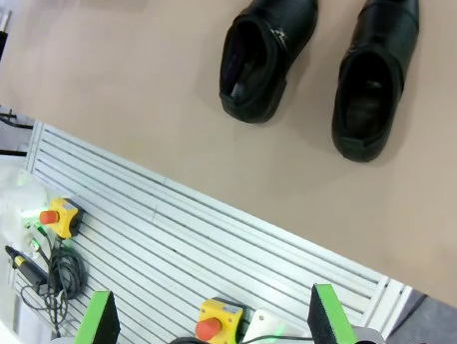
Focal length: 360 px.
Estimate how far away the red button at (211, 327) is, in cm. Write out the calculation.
True span ≈ 4.9 cm
Opposite edges: (195, 333), (221, 325)
Apparent span = √((221 − 195)² + (333 − 325)²) = 27 px
Distance = focal length × true span ÷ apparent span = 360 × 4.9 ÷ 27 = 65.3 cm
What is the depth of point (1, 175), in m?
1.16
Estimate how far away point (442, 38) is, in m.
0.39
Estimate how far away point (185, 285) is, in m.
0.75
